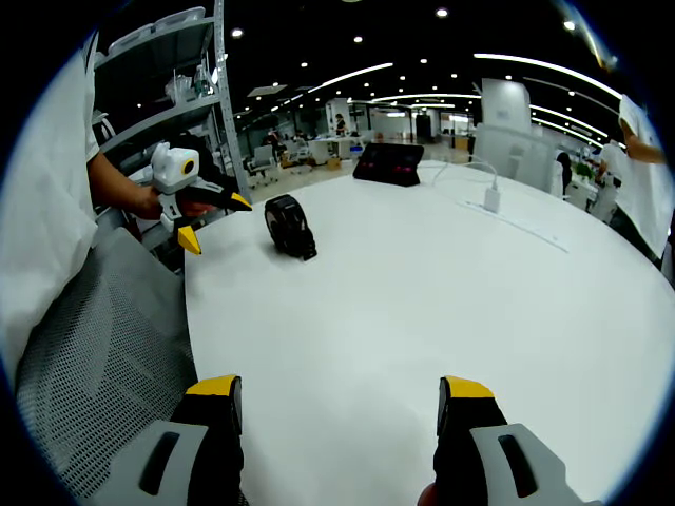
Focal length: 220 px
Input: Next: the spot at pixel <291, 140> or the spot at pixel <326, 203>, which is closer to the camera?
(A) the spot at pixel <326, 203> (B) the spot at pixel <291, 140>
Output: (A)
Input: Could you figure out which of the spot at pixel <405, 309> and the spot at pixel <308, 100> is farther away?
(A) the spot at pixel <405, 309> (B) the spot at pixel <308, 100>
Output: (B)
Input: Distance of the spot at pixel <311, 227> from the lens?
(A) 1419 mm (B) 2575 mm (C) 431 mm (D) 782 mm
Output: (C)
Input: How far off is the spot at pixel <326, 203> from the spot at pixel <403, 399>?
(A) 480 mm (B) 731 mm (C) 1701 mm (D) 1115 mm
Output: (A)
Input: For my depth test, please say which of the spot at pixel <434, 434> and the spot at pixel <403, 399> is the farther object.
(A) the spot at pixel <403, 399> (B) the spot at pixel <434, 434>
Output: (A)
